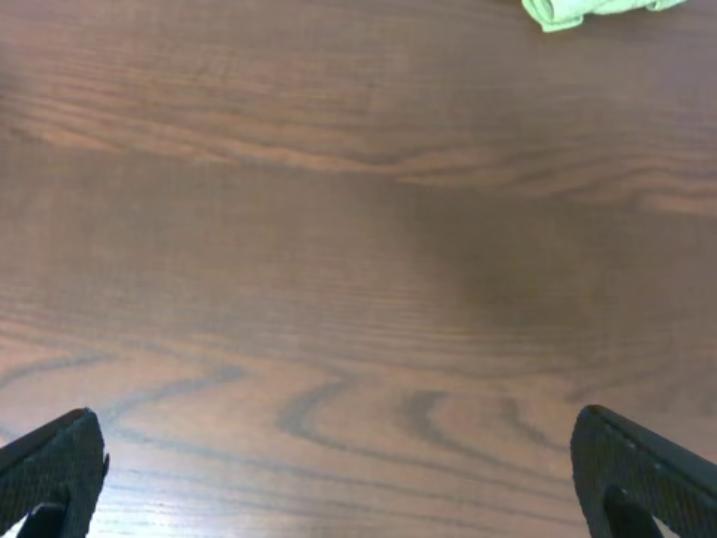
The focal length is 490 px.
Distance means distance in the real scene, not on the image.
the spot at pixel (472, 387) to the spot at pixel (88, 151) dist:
39 cm
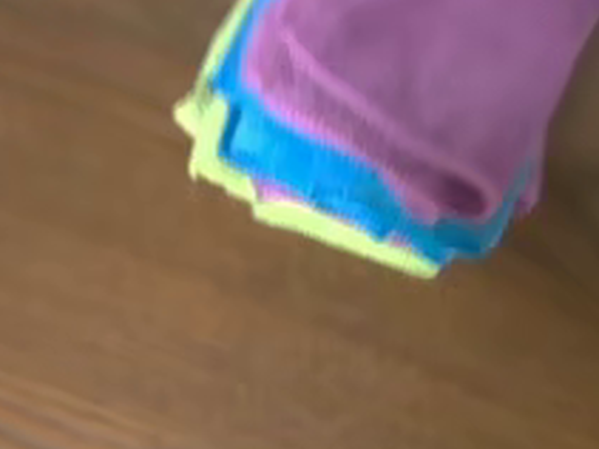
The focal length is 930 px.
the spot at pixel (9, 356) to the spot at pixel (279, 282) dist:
12 cm
